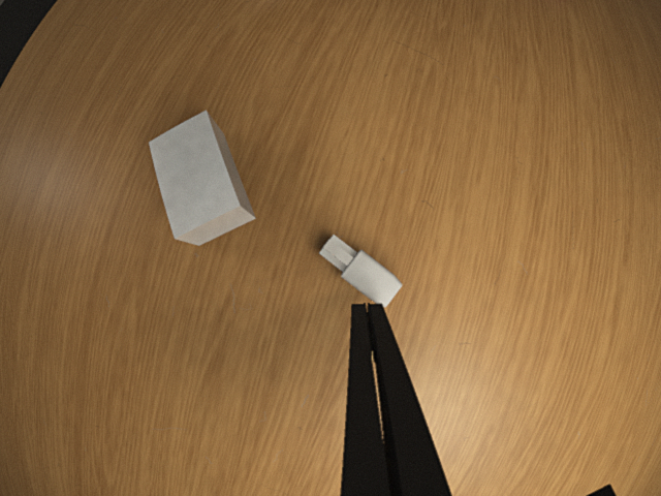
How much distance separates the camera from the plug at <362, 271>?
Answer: 14.9 centimetres.
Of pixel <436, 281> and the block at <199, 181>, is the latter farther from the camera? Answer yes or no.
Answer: No.
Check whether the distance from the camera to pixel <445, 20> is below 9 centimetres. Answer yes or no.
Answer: No.
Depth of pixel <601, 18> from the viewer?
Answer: 18.4 centimetres.
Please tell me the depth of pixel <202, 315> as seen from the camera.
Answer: 16.0 centimetres.
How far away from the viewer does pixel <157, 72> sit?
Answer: 17.9 centimetres.
